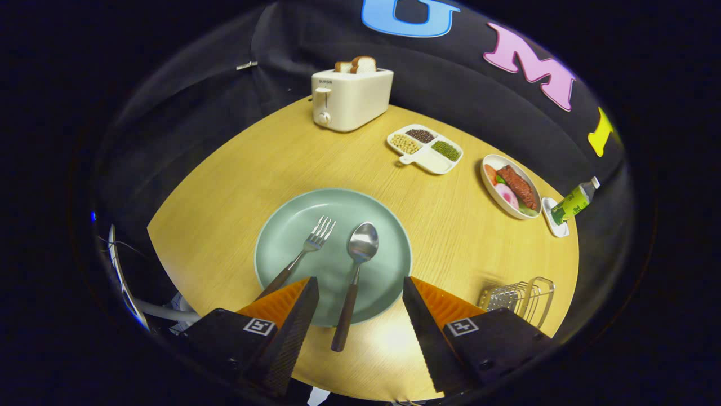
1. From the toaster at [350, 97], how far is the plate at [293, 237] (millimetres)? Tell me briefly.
Looks like 328 millimetres.
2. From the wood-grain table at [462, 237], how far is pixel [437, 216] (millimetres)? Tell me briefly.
Looks like 58 millimetres.
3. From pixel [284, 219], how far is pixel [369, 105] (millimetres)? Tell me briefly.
Looks like 360 millimetres.
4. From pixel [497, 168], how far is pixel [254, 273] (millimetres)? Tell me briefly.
Looks like 586 millimetres.
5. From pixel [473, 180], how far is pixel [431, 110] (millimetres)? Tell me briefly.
Looks like 368 millimetres.
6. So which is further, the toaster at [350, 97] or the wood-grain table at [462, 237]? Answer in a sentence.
The toaster is the more distant one.
